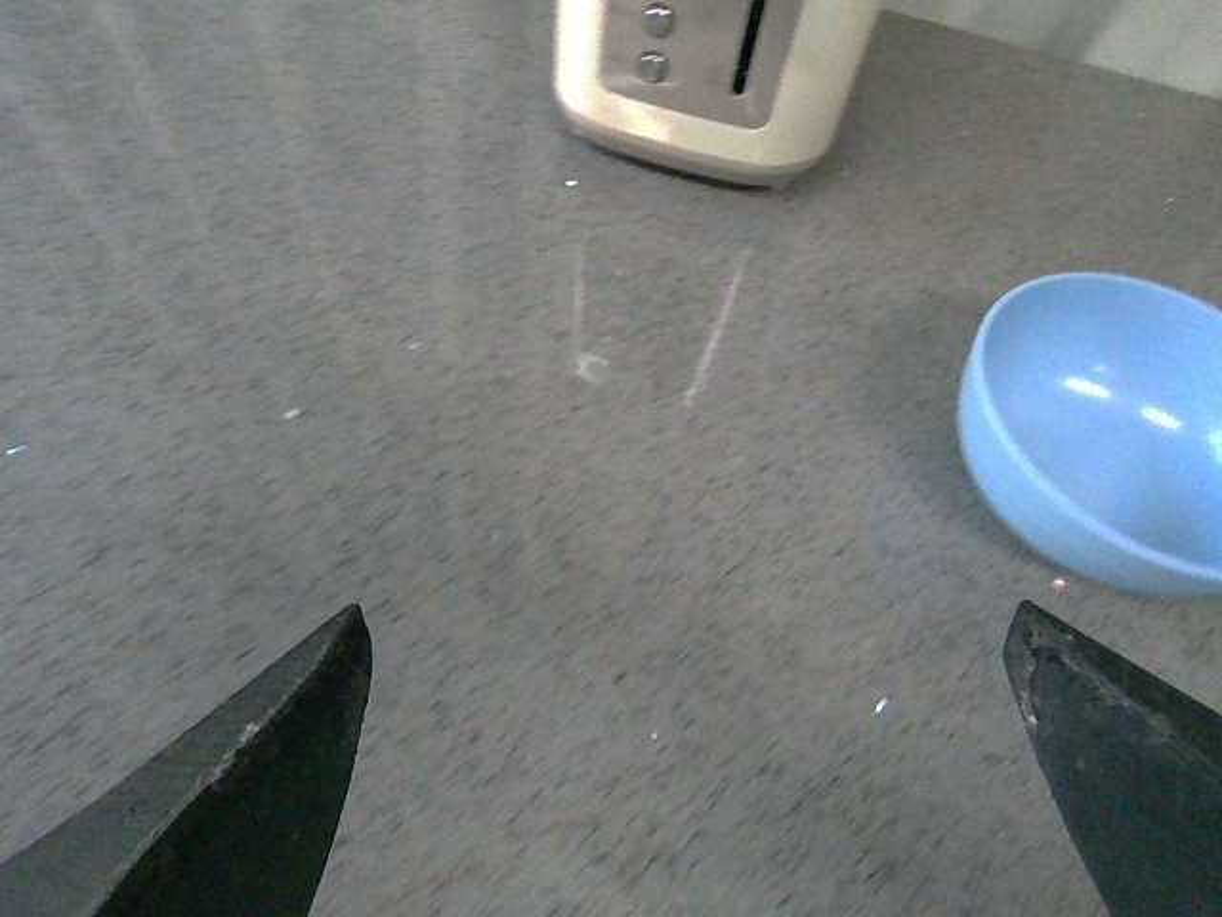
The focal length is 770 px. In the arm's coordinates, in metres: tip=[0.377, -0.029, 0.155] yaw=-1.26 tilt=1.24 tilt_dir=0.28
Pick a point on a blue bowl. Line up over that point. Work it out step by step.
Blue bowl: at (1093, 377)
Going straight down, the gripper lands at: (577, 893)
Error right in the picture: about 0.214 m
Error up in the picture: about 0.198 m
Picture right, in the arm's axes = (cos(yaw), sin(yaw)) = (cos(-1.26), sin(-1.26)) = (0.306, -0.952)
Picture up, in the arm's axes = (-sin(yaw), cos(yaw)) = (0.952, 0.306)
Move = error right * picture right + error up * picture up = 0.214 * (0.306, -0.952) + 0.198 * (0.952, 0.306) = (0.254, -0.143) m
Target = tip + move = (0.377, -0.029) + (0.254, -0.143) = (0.631, -0.172) m
Distance to move = sqrt(0.254^2 + (-0.143)^2) = 0.291 m
Lined up before the move (within 0.02 m)? 0.291 >= 0.02, so no
